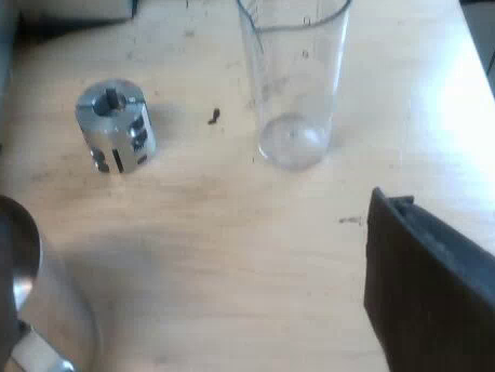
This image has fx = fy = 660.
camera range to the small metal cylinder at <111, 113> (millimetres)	384
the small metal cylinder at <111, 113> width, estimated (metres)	0.038
